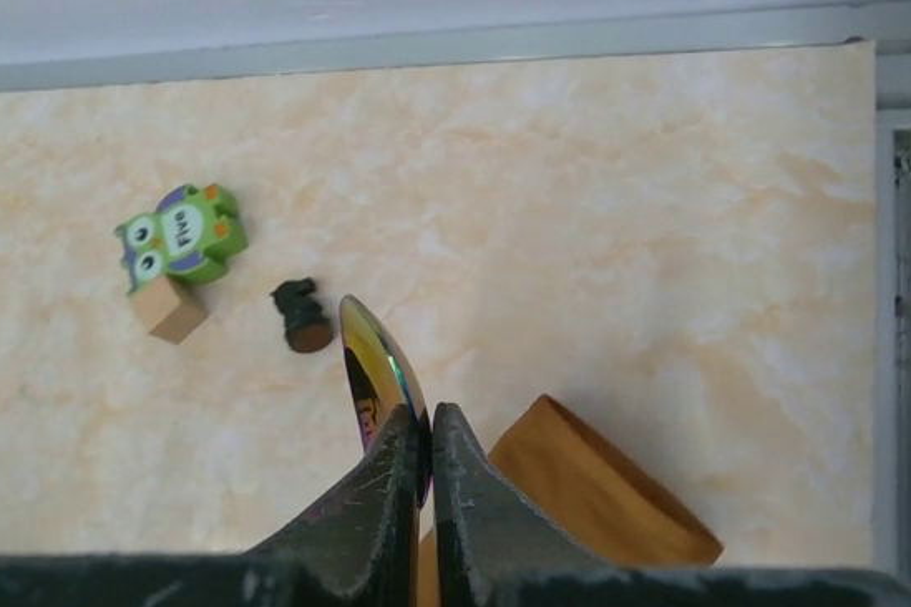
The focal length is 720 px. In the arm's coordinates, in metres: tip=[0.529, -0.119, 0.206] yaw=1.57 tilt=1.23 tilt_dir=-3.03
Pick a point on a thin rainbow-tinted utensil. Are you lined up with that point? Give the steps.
Thin rainbow-tinted utensil: at (375, 372)
Where the gripper would land if it went straight down: (555, 506)
Offset right in the picture ≈ -0.012 m
Offset up in the picture ≈ 0.012 m
Picture right, in the arm's axes = (cos(yaw), sin(yaw)) = (cos(1.57), sin(1.57)) = (0.001, 1.000)
Picture up, in the arm's axes = (-sin(yaw), cos(yaw)) = (-1.000, 0.001)
Move = offset right × picture right + offset up × picture up = -0.012 × (0.001, 1.000) + 0.012 × (-1.000, 0.001) = (-0.012, -0.012) m
New position = tip + move = (0.529, -0.119) + (-0.012, -0.012) = (0.517, -0.131) m
Length of the move = √((-0.012)² + (-0.012)²) = 0.017 m
Lined up (within 0.02 m)? 0.017 < 0.02, so yes
